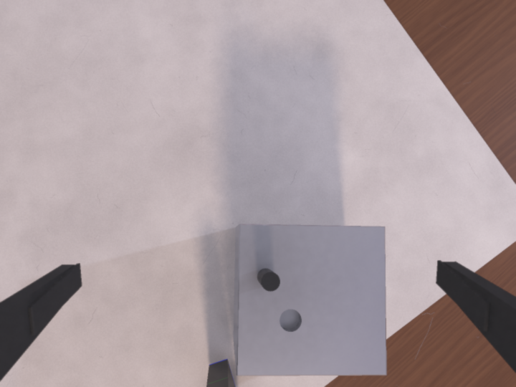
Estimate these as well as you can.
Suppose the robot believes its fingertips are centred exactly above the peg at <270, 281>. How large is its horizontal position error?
approximately 12 millimetres
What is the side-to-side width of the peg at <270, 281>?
approximately 8 millimetres
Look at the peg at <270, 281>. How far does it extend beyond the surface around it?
approximately 24 millimetres
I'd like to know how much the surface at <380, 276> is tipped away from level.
approximately 1°
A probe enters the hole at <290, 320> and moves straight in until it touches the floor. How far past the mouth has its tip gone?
approximately 7 millimetres
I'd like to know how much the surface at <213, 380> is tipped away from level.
approximately 90°
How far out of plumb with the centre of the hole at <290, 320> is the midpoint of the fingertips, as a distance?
approximately 35 millimetres
